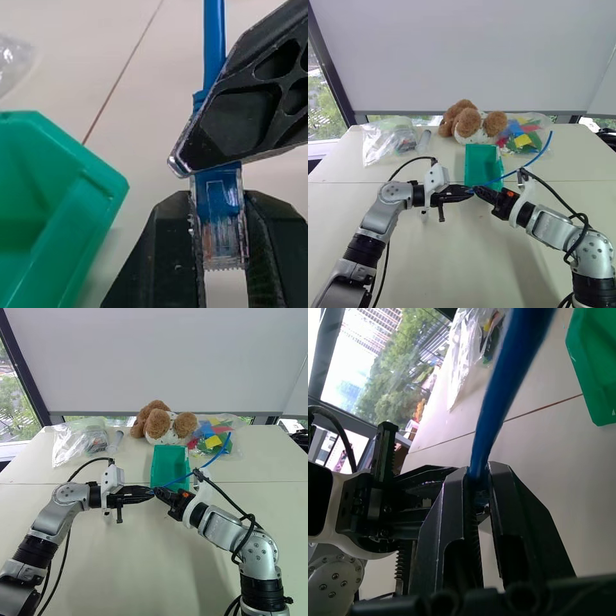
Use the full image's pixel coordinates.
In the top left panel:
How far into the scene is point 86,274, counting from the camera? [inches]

8.4 inches.

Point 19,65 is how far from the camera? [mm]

457 millimetres.

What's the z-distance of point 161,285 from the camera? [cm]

6.5 centimetres.

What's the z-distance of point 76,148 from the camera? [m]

0.223 metres.

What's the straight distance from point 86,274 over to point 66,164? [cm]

5.5 centimetres.

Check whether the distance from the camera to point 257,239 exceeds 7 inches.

No.

